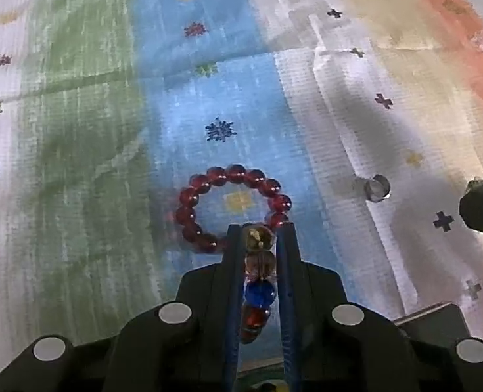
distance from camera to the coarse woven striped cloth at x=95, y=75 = 12in
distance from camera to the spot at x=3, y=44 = 13in
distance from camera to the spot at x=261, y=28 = 14in
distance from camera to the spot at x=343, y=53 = 13in
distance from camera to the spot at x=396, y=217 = 11in
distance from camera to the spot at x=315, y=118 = 12in
